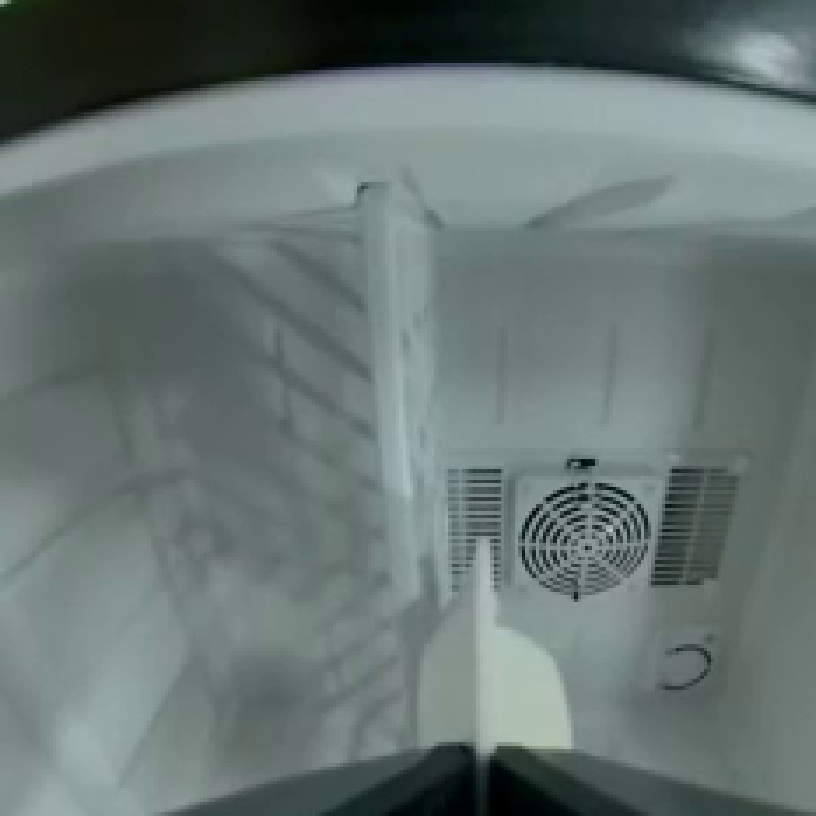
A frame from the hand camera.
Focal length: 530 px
**Quick check: width of the round fan vent? No need to be exact. Say it as you would aloud.**
Three inches

